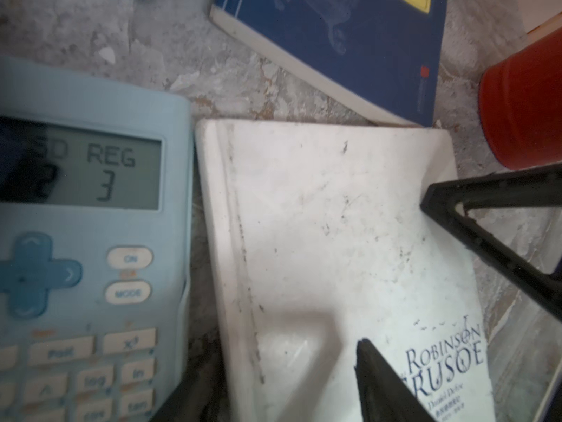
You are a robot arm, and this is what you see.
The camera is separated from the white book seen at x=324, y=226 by 0.102 m.
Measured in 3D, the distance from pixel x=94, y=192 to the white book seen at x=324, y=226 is 0.082 m.
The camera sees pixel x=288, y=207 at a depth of 0.096 m.
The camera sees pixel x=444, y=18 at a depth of 0.157 m.
